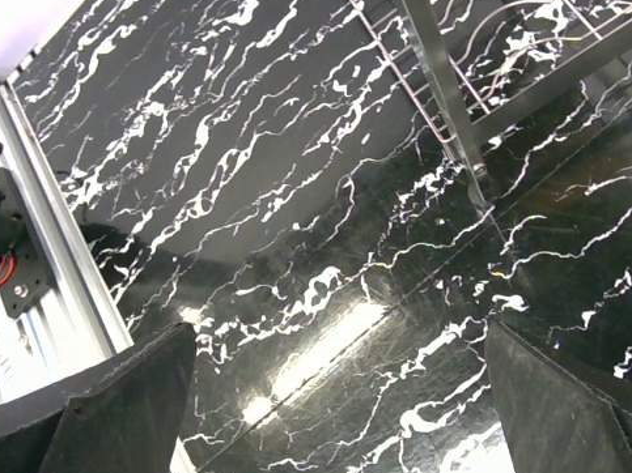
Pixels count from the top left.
Depth of the point at x=37, y=444 from the viewer, in mm? Tell me briefly. 74 mm from the camera.
Find the distance between the point at x=281, y=243 and the camera. Measure in mm. Tell me briefly. 449 mm from the camera.
Say how far the point at x=402, y=353 is from the point at x=281, y=243. Measure in mm. Answer in a sentence. It comes to 145 mm.
what's the real distance the point at x=432, y=167 to the point at x=573, y=310
Measure in mm. Answer in a sentence. My estimate is 151 mm.
how about the point at x=573, y=310, is it farther than 240 mm from the camera Yes
Find the distance between the point at x=432, y=167 and the camera. Measure in mm. Tell me briefly. Roughly 405 mm.
